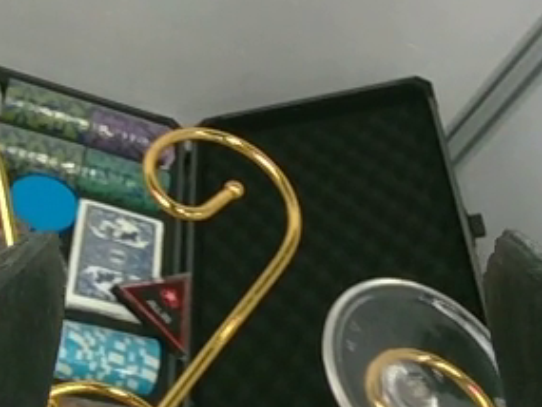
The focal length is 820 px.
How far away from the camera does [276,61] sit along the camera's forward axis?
2.435ft

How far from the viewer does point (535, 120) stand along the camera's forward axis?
28.55 inches

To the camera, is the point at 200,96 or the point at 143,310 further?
the point at 200,96

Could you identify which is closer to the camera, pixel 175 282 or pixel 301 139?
pixel 175 282

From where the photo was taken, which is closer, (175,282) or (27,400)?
(27,400)

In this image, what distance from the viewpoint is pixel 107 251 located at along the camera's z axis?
1.927 ft

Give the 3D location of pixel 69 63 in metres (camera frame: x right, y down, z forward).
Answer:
(-0.181, -0.126, 0.734)

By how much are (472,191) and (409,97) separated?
148 millimetres

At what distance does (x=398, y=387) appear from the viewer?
0.251 metres

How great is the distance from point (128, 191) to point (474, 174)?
1.136ft

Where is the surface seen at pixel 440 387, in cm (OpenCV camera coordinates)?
(5.3, 5.7, 25.7)

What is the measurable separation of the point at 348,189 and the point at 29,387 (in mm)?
534

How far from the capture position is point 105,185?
622 millimetres

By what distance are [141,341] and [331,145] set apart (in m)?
0.238

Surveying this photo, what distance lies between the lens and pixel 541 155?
0.707m

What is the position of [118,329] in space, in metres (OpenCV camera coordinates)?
(-0.101, 0.083, 0.553)

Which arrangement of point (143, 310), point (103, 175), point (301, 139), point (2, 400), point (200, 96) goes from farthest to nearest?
point (200, 96), point (301, 139), point (103, 175), point (143, 310), point (2, 400)

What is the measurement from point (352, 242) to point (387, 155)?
86mm

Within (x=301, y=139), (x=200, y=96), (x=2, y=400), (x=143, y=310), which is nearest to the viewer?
(x=2, y=400)

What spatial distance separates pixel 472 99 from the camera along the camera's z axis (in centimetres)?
78.2

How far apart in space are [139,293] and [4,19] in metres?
0.289

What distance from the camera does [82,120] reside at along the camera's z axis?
651mm

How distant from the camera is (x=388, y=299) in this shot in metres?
0.265
